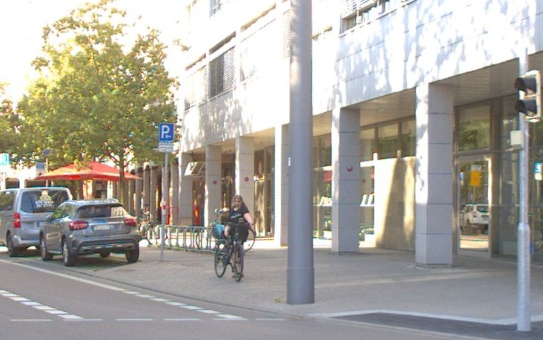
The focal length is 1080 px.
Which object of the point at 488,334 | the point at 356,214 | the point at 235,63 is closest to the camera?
the point at 488,334

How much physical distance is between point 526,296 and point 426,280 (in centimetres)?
340

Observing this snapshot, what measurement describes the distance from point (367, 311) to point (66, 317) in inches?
159

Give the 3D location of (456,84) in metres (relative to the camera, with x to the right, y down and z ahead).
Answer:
(4.49, -1.96, 26.39)

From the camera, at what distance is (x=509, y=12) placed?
1917 cm

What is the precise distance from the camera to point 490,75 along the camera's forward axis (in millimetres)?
24224

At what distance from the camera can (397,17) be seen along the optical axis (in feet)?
80.0

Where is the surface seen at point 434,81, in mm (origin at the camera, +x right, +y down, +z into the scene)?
(3392, -1751, 22706)

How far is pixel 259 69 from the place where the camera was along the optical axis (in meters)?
37.0

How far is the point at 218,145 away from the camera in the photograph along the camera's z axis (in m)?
53.6

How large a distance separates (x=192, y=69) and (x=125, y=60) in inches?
288

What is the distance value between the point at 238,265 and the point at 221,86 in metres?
22.7

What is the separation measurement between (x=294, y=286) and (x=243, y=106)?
2255cm

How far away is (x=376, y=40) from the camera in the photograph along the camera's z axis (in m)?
25.9

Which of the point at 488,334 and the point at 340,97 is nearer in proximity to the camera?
the point at 488,334

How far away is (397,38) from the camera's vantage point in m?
24.1

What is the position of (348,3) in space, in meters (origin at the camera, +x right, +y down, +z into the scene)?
(2.00, -4.14, 28.37)

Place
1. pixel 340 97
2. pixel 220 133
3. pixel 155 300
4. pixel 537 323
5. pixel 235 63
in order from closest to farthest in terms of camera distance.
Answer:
pixel 537 323
pixel 155 300
pixel 340 97
pixel 235 63
pixel 220 133

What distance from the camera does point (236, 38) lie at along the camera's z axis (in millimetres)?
40251

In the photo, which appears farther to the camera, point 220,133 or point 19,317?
point 220,133

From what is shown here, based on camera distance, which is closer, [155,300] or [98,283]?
[155,300]

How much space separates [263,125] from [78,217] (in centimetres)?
1663

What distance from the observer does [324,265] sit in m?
20.2
